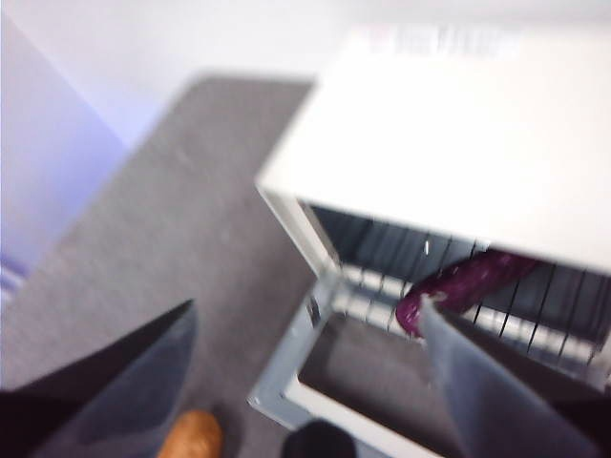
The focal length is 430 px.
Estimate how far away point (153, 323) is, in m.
0.11
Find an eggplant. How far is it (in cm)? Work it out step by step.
Location: (459, 285)
Endpoints: (454, 264), (474, 303)
Size in the image = √((474 - 454)² + (303 - 264)²) = 44 px
Real size ≈ 3.7 cm
Depth = focal length × real size / size in the image = 430 × 3.7 / 44 = 36.2 cm
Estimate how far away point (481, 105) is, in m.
0.35
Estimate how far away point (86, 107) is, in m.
1.38
